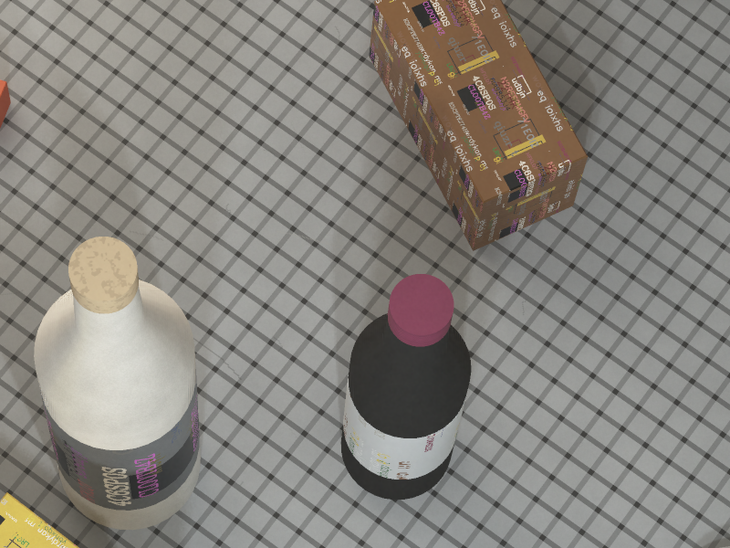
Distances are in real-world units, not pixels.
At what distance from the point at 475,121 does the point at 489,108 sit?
0.01 m

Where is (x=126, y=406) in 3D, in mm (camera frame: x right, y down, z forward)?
(-111, 62, 1311)

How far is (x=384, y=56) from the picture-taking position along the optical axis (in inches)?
61.37

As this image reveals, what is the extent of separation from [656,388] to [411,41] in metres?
0.23

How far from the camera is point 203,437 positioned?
1515mm

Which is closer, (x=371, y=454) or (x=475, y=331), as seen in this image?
(x=371, y=454)

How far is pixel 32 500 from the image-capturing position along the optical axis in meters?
1.50

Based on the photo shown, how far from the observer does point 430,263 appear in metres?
1.55

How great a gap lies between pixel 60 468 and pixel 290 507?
129 mm

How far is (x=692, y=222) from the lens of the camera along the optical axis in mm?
1569

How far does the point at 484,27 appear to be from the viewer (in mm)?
1523

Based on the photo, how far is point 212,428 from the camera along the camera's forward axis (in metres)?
1.52

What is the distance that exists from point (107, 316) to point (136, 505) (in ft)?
0.76

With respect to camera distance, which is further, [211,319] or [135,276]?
[211,319]

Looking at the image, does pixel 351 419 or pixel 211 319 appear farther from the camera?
pixel 211 319

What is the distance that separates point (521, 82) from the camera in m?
1.51

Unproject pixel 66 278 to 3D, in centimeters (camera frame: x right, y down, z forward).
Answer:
(-16.4, 0.2, 154.3)

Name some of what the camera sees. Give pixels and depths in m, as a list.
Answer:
- box (477, 112): 1.506 m
